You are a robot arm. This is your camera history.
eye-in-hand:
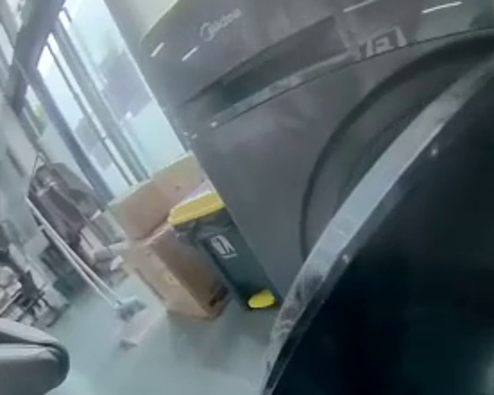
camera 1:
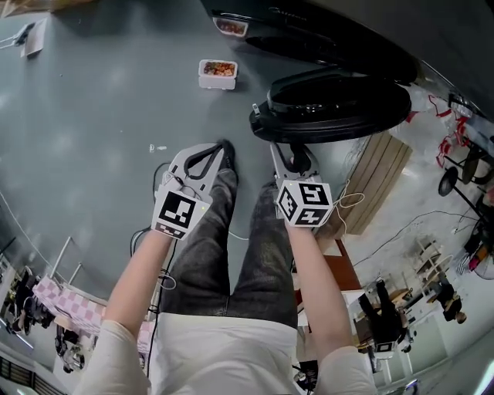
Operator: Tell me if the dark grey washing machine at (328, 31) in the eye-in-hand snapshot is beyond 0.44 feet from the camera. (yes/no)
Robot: Yes
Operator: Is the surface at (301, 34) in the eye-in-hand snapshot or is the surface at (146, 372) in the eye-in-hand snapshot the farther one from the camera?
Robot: The surface at (146, 372) in the eye-in-hand snapshot
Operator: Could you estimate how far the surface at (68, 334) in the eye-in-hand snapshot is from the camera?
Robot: ~7.2 feet
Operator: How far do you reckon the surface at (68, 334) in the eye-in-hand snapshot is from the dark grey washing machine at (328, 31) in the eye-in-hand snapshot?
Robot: ~9.8 feet
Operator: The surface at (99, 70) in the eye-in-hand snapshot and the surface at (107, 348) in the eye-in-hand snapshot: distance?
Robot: ~7.0 feet
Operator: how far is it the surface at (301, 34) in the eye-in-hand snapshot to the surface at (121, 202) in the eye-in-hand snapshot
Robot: ~4.1 feet
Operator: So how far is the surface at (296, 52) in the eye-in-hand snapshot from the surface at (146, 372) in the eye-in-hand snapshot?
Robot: ~4.7 feet
